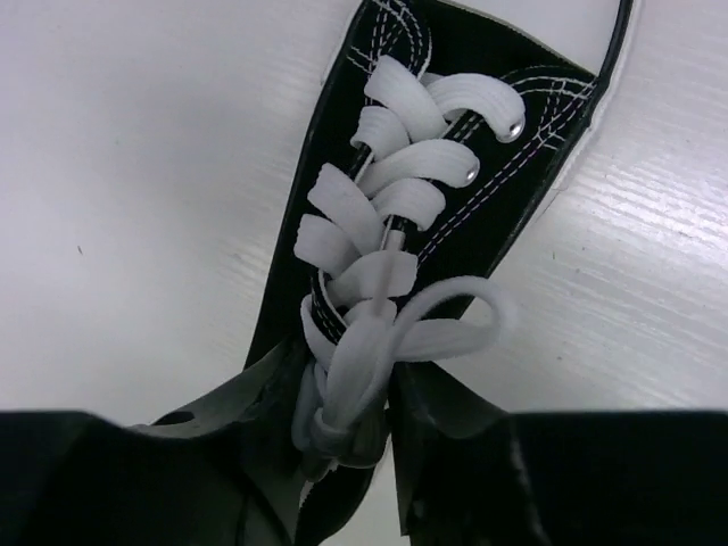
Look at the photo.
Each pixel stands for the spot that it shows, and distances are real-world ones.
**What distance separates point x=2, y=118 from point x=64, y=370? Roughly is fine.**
Approx. 0.12 m.

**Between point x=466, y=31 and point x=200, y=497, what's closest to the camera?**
Point x=200, y=497.

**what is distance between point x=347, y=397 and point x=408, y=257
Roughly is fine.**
Approx. 0.04 m.

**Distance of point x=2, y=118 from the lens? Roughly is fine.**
Approx. 0.21 m.

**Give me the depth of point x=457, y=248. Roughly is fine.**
Approx. 0.14 m.

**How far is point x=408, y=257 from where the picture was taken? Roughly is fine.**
Approx. 0.12 m.

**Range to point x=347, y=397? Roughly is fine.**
Approx. 0.11 m.

